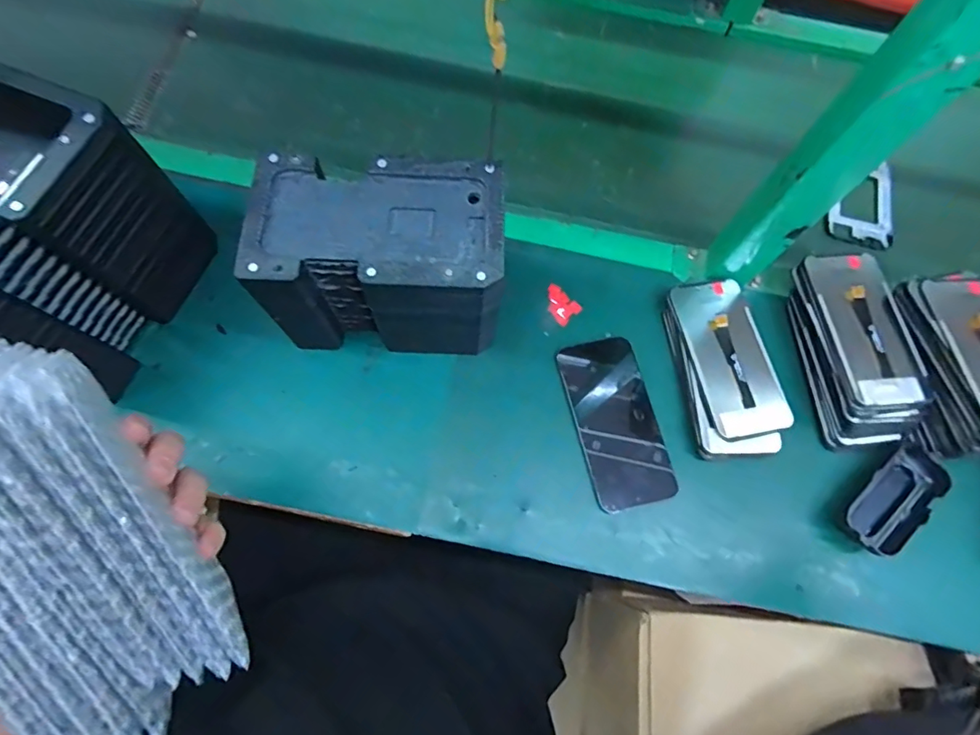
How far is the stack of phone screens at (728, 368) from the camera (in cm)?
47.8
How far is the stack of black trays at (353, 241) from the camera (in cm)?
43.1
